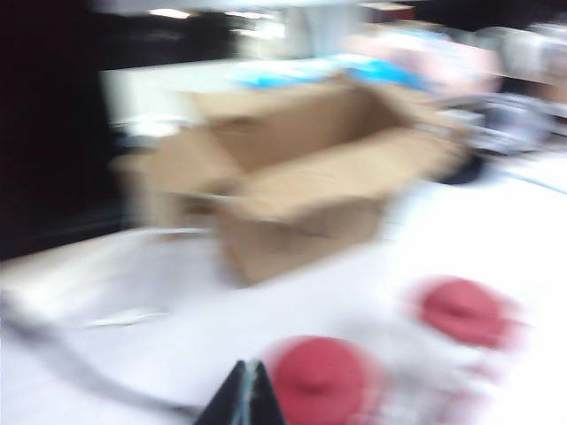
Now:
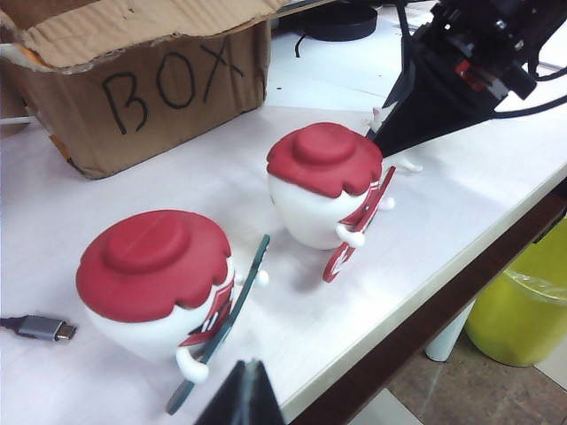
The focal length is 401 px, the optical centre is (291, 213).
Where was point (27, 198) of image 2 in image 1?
[197, 297]
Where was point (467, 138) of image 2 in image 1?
out of view
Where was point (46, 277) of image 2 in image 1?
[212, 371]
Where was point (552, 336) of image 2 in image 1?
out of view
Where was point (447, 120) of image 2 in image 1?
out of view
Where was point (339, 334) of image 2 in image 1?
out of view
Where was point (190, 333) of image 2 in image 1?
out of view
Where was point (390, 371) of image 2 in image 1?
out of view
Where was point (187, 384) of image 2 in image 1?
out of view
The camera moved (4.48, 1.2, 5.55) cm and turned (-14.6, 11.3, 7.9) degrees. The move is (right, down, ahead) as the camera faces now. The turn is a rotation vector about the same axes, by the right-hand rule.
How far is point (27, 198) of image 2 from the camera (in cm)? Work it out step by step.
In image 1: (197, 297)
Lens distortion: small
Without the rotation = (197, 297) rotated by (14.6, -11.3, -7.9) degrees = (118, 214)
Parallax in x = 118 - 27 = 91 px
Pixels from centre = 118 - 291 = -173 px
Depth = (focal length × move right - pixels from centre × move ahead) / parallax = (401 × 4.48 - (-173) × 5.55) / 91 = (1796.48 - (-960.15)) / 91 = 2756.63 / 91 = 30.3 cm
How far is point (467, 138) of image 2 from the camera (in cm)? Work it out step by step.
In image 1: out of view, so can't triangulate
Depth ≈ 34.4 cm
